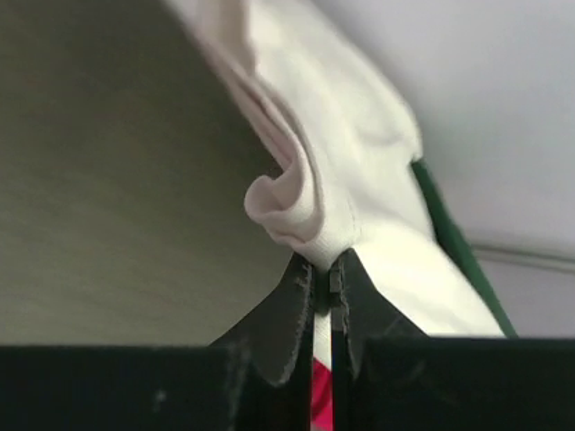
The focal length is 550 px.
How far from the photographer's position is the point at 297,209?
5.73 inches

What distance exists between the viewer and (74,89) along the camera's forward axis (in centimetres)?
42.0

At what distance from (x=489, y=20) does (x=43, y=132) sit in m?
0.36

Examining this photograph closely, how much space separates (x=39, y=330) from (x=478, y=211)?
67.4 centimetres

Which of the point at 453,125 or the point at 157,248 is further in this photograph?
the point at 453,125

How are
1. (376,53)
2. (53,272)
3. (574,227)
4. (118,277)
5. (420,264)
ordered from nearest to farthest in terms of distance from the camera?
(420,264)
(53,272)
(118,277)
(376,53)
(574,227)

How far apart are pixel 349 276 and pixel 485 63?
43.7 cm

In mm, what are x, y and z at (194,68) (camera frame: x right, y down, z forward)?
(-86, -138, 514)

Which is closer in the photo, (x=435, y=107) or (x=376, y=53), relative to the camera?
(x=376, y=53)

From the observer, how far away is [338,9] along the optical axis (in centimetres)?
47.4

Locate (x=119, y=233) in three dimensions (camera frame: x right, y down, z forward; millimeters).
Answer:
(-140, 14, 474)

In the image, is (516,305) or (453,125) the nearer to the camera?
(453,125)

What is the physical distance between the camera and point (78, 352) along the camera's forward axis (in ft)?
0.12

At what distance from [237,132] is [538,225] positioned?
542 mm

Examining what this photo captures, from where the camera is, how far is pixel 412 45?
0.49 m

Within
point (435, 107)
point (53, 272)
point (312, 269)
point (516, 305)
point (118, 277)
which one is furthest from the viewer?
point (516, 305)

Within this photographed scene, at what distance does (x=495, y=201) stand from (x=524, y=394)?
83.4 centimetres

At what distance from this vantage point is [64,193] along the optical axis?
1.402 ft

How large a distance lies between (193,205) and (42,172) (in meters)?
0.16

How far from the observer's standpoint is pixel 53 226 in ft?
1.39

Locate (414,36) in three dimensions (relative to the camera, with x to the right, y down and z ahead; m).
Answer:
(0.116, -0.162, 0.477)

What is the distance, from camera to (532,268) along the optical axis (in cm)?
93.0

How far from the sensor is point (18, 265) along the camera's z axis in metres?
0.41
